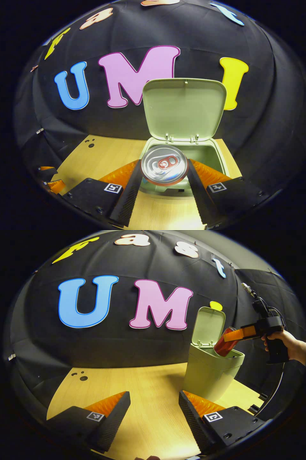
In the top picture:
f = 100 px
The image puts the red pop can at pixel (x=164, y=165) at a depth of 0.117 m.
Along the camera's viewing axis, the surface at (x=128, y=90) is 0.430 m out.
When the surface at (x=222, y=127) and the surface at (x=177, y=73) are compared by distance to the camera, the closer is the surface at (x=177, y=73).
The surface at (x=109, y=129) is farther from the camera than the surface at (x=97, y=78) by 0.229 m.
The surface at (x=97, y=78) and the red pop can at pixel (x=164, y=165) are 0.489 m apart.
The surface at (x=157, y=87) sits 0.211 m from the camera.
